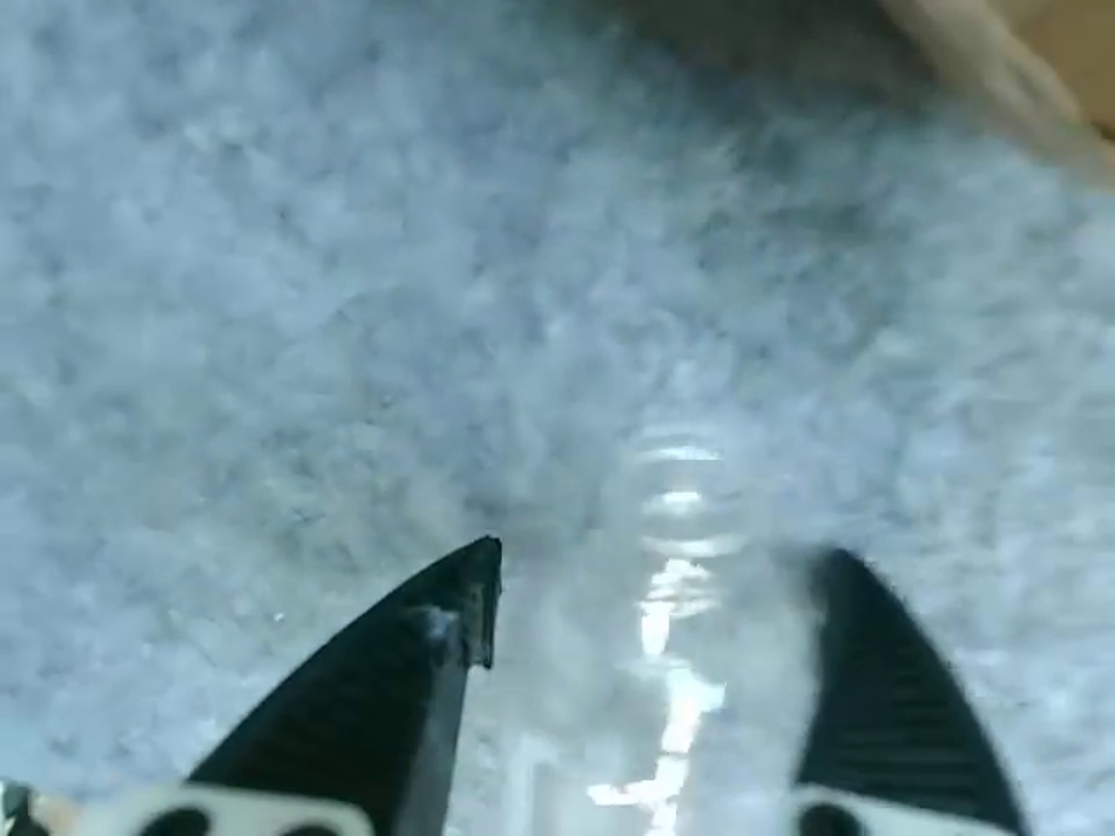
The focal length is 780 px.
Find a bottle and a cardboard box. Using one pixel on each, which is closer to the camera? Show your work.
Bottle: pixel (633, 634), depth ~ 12.9 cm
Cardboard box: pixel (1035, 60), depth ~ 8.4 cm
Depths: 8.4 < 12.9
Closer to the camera: cardboard box
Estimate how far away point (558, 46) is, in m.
0.089
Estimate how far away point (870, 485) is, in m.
0.110
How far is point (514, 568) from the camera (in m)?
0.125
